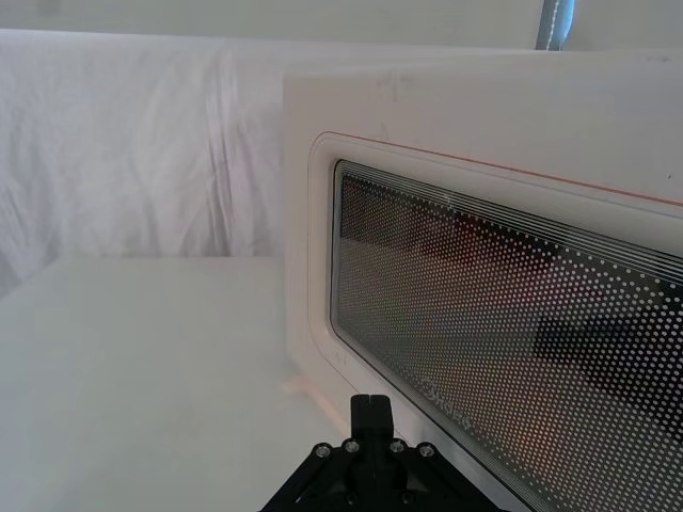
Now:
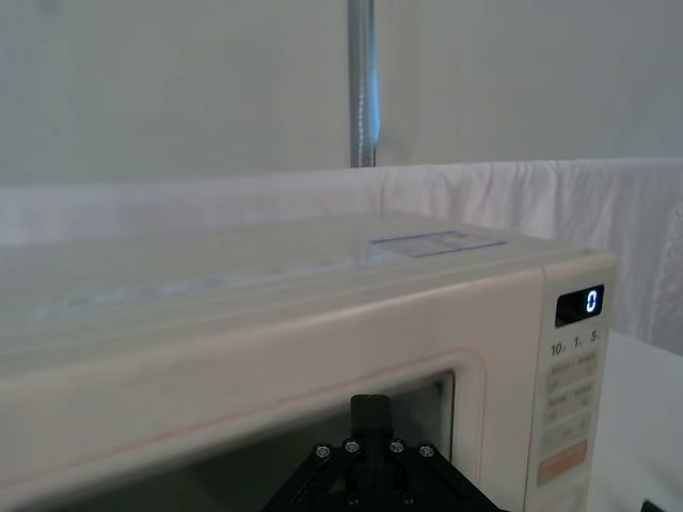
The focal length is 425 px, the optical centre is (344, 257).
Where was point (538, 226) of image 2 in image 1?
out of view
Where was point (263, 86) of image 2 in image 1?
out of view
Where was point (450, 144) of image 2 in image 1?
[647, 48]
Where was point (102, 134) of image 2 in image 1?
[328, 15]
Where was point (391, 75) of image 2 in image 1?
out of view
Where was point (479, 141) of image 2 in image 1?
out of view
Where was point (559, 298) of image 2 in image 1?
out of view
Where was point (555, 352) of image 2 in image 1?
out of view
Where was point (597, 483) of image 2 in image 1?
out of view
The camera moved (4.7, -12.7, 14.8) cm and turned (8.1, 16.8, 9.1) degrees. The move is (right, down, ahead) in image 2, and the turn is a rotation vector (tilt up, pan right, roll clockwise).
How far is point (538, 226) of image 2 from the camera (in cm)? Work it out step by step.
Match in image 1: out of view, so can't triangulate
Depth ≈ 76.0 cm
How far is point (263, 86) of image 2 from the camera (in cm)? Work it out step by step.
Match in image 1: out of view, so can't triangulate
Depth ≈ 75.2 cm
